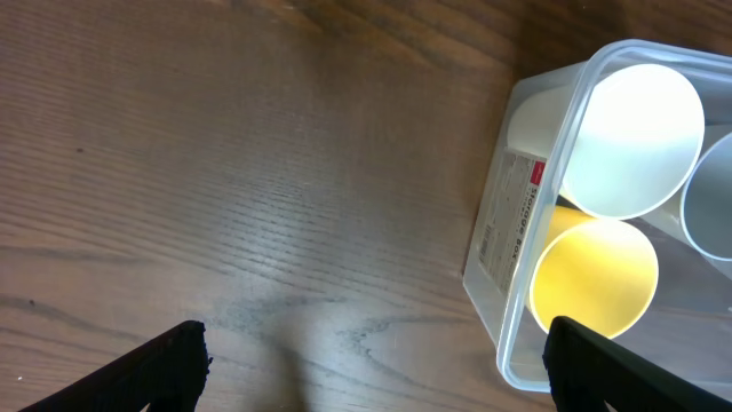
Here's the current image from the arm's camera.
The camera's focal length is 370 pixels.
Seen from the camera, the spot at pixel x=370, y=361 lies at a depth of 30.9 centimetres.
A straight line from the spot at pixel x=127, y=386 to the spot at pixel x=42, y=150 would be 25.3 centimetres long.
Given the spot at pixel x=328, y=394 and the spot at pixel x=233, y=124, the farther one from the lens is the spot at pixel x=328, y=394.
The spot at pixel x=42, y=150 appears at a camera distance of 24.0 centimetres.
